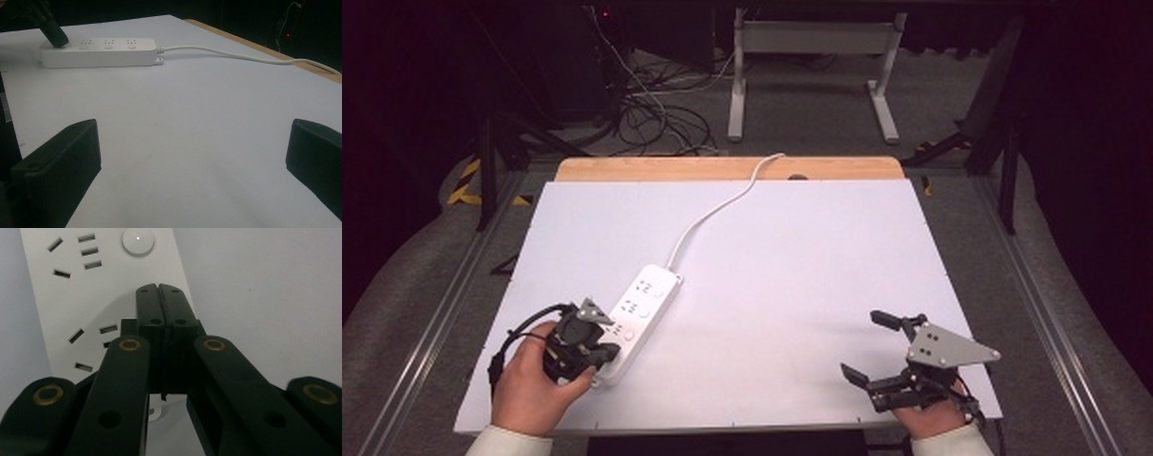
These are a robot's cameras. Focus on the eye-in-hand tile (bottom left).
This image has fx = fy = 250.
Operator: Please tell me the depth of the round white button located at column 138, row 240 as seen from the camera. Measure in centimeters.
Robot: 11.6 cm.
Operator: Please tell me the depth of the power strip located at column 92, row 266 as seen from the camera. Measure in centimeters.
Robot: 11.7 cm.
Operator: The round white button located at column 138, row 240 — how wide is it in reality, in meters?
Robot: 0.015 m.
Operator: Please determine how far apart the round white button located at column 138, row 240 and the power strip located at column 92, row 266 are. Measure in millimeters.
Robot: 25 mm.
